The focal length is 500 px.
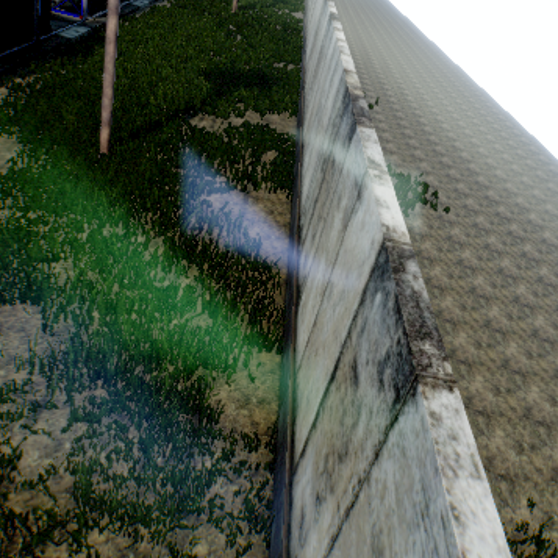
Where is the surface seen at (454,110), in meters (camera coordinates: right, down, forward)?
(8.22, -7.90, 21.87)

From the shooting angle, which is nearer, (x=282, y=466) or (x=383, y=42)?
(x=282, y=466)

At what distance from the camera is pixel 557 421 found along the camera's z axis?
7.98 metres

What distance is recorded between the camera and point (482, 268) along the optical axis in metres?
11.1

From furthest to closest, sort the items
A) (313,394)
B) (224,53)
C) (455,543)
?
(224,53), (313,394), (455,543)

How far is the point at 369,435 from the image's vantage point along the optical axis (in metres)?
3.18

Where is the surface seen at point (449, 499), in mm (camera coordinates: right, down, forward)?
(688, 856, 2110)

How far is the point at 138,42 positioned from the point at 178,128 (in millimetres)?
7846

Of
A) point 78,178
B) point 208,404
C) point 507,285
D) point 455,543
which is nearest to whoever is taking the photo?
point 455,543

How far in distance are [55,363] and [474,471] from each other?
18.7 ft

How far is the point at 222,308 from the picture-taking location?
25.9ft

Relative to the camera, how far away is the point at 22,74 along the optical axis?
12701 mm

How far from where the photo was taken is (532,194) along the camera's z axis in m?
15.5

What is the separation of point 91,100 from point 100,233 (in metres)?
5.87

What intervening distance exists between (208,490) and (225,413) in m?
1.00

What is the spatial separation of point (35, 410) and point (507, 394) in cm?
674

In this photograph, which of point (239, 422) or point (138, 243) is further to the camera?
point (138, 243)

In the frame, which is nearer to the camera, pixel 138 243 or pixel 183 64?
pixel 138 243

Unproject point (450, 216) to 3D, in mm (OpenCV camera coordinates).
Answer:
(4596, -1688, 12871)

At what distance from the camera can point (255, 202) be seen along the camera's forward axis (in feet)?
36.7

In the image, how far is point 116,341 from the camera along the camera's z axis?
23.7 ft

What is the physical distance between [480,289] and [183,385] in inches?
257

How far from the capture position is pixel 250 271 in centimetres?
866
